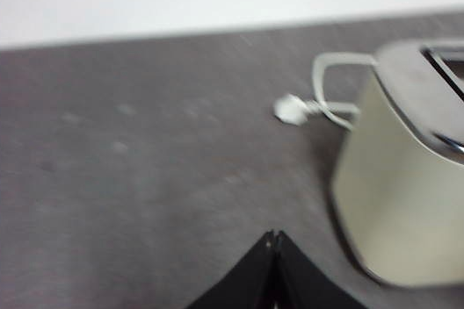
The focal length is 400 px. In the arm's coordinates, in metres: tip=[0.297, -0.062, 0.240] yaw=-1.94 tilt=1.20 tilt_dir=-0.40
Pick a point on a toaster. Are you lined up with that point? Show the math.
Toaster: pixel (440, 185)
Spot straight below the gripper: below the picture
Gap right in the picture ≈ 0.117 m
Gap up in the picture ≈ 0.117 m
Picture right, in the arm's axes = (cos(yaw), sin(yaw)) = (cos(-1.94), sin(-1.94)) = (-0.361, -0.933)
Picture up, in the arm's axes = (-sin(yaw), cos(yaw)) = (0.933, -0.361)
Move = gap right * picture right + gap up * picture up = 0.117 * (-0.361, -0.933) + 0.117 * (0.933, -0.361) = (0.067, -0.151) m
New position = tip + move = (0.297, -0.062) + (0.067, -0.151) = (0.364, -0.213) m
Length of the move = sqrt(0.067^2 + (-0.151)^2) = 0.165 m
Lined up (within 0.02 m)? 0.165 >= 0.02, so no
